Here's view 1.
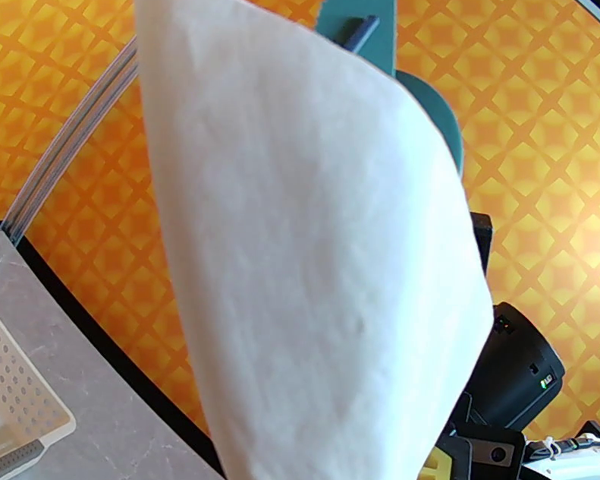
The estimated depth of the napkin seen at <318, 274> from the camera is 2.3 in.
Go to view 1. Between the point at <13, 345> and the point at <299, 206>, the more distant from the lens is the point at <13, 345>.
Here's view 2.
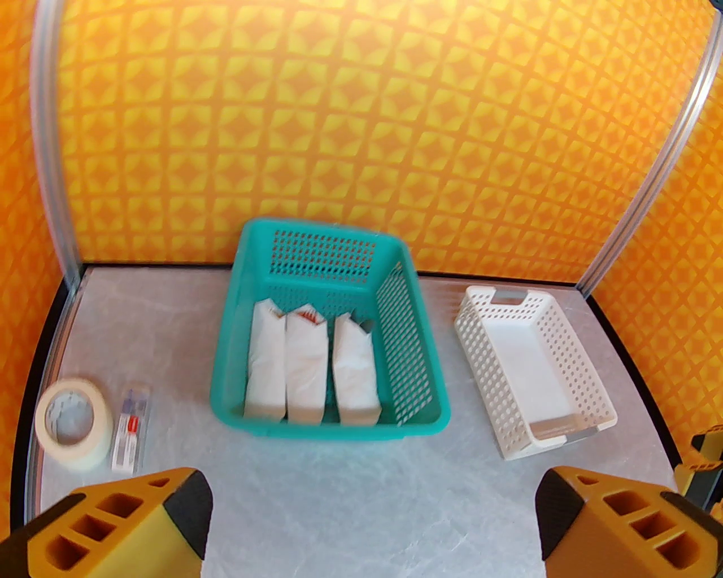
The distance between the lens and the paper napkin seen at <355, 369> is 20.2 in.
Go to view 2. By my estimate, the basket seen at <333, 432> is 14.2 in from the camera.
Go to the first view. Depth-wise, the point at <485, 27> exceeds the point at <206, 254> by 24.6 in.
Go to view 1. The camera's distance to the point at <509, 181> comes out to 26.8 in.
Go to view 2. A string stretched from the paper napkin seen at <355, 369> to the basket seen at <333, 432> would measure 6.2 in.
